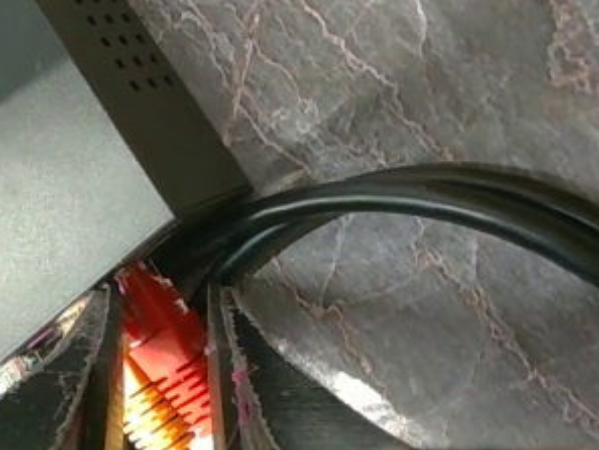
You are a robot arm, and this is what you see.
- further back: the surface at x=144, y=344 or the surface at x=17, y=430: The surface at x=144, y=344.
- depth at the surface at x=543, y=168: 0.12 metres.
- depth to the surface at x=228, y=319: 0.12 metres.
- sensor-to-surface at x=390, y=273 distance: 0.14 metres.
